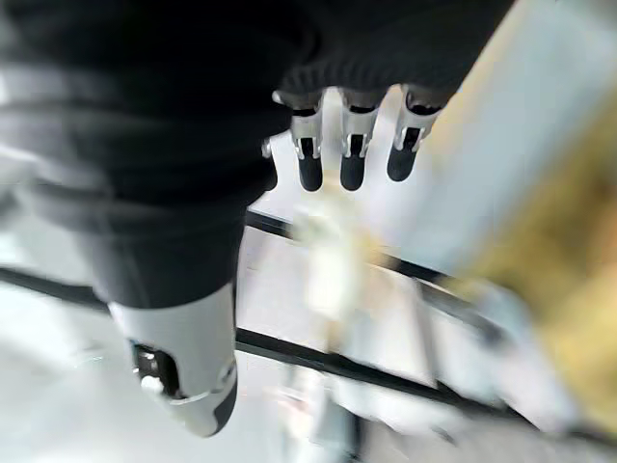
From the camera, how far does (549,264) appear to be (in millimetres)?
528

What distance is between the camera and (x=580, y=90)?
1.277 feet

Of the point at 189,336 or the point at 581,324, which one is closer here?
the point at 189,336

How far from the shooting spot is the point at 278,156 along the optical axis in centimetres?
56.6

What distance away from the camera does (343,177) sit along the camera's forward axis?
0.589 ft

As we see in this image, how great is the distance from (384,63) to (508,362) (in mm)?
640

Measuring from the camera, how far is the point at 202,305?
68mm

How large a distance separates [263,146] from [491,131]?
502mm

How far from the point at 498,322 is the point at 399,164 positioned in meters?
0.563

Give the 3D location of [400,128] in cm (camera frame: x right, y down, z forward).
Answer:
(4.5, -5.0, 12.9)

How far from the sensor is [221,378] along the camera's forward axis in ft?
0.282

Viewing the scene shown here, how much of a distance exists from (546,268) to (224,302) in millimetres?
650

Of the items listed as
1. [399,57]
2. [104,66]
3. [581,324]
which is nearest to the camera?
[104,66]

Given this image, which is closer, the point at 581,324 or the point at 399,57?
the point at 399,57

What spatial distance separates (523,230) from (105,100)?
63.0 centimetres

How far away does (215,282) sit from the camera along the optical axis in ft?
0.222

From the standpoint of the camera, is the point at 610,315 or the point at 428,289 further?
the point at 428,289

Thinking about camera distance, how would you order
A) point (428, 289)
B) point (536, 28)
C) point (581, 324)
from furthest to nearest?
point (428, 289) → point (581, 324) → point (536, 28)

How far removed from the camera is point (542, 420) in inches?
18.20

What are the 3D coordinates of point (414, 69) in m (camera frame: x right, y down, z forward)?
(0.026, -0.039, 0.067)

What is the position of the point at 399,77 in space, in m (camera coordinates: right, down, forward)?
(0.024, -0.039, 0.070)

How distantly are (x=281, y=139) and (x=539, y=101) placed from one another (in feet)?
1.241

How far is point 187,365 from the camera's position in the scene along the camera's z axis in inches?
3.00
